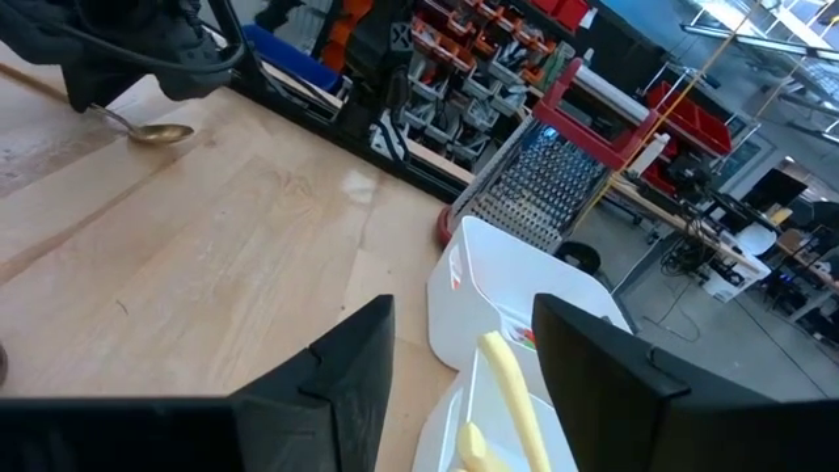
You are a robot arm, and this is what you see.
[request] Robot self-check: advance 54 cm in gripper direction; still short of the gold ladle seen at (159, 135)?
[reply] no
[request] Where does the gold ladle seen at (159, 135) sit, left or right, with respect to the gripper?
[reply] left
